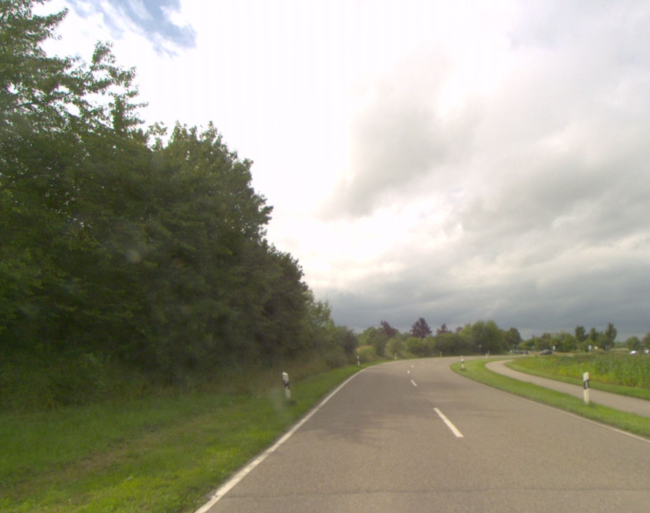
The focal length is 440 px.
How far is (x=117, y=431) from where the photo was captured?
8.88 meters

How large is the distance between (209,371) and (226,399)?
435 centimetres

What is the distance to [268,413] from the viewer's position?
36.9 ft

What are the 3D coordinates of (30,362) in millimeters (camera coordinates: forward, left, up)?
(13451, 8225, -3100)

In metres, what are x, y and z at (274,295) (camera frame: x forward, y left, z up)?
(23.20, 2.42, -2.07)

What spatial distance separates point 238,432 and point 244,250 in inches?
452

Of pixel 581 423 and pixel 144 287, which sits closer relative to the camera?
pixel 581 423

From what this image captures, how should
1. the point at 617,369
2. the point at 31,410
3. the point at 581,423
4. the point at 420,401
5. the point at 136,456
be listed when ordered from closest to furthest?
the point at 136,456, the point at 581,423, the point at 31,410, the point at 420,401, the point at 617,369

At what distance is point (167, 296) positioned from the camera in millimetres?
15613

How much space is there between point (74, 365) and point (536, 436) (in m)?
13.4

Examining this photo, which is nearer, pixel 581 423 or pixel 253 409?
pixel 581 423

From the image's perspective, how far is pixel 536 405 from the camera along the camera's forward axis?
12.6 meters

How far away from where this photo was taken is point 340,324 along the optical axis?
46808mm

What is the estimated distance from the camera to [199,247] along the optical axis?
17.0 meters

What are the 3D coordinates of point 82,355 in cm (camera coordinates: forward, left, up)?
(1456, 740, -317)

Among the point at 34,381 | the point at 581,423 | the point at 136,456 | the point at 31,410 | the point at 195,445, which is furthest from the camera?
the point at 34,381

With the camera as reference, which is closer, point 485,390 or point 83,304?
point 83,304

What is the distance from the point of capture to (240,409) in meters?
12.9

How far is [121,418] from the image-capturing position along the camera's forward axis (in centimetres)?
1072

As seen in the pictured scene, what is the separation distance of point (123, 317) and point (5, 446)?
7364 millimetres

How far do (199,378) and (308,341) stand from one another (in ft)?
54.9

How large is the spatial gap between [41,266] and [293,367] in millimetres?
15636

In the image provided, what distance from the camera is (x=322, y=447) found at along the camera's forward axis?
7293 mm
